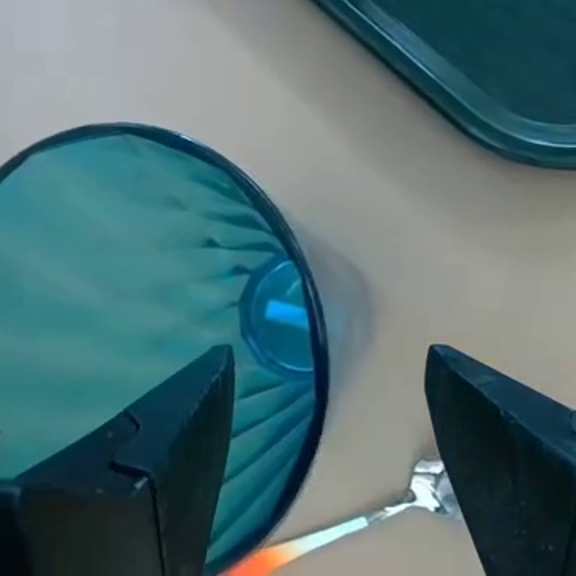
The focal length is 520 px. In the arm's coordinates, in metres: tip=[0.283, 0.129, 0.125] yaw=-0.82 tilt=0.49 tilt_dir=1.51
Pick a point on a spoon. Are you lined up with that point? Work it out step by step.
Spoon: at (429, 495)
Where the gripper would land: (422, 321)
Error right in the image: about 0.004 m
Error up in the image: about -0.081 m
Image right, in the arm's axes = (cos(yaw), sin(yaw)) = (cos(-0.82), sin(-0.82)) = (0.682, -0.731)
Image up, in the arm's axes = (-sin(yaw), cos(yaw)) = (0.731, 0.682)
Move = error right * image right + error up * image up = 0.004 * (0.682, -0.731) + (-0.081) * (0.731, 0.682) = (-0.056, -0.058) m
Goal = tip + move = (0.283, 0.129) + (-0.056, -0.058) = (0.227, 0.071) m
Distance to move = sqrt((-0.056)^2 + (-0.058)^2) = 0.081 m
Lined up (within 0.02 m)? 0.081 >= 0.02, so no
